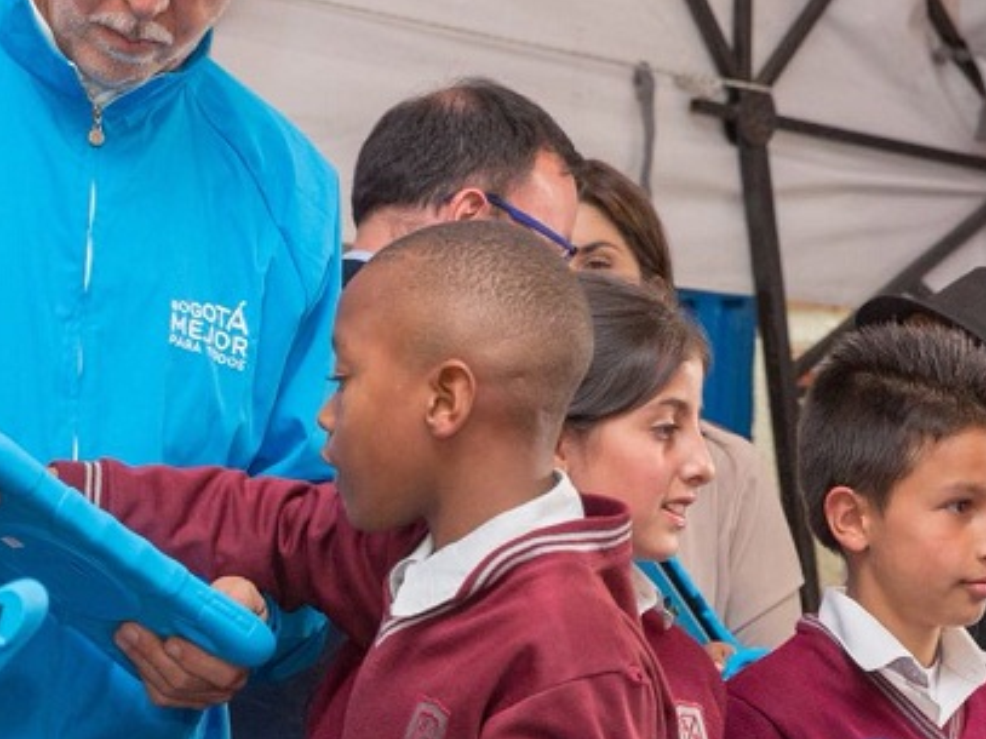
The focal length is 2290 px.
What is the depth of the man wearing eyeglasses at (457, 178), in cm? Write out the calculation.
Edge pixels: (351, 181), (578, 181)
True size ≈ 29.0 cm
Size in the image = 578 − 351 = 227 px
Distance = focal length × true size / size in the image = 2290 × 29.0 / 227 = 292.6 cm
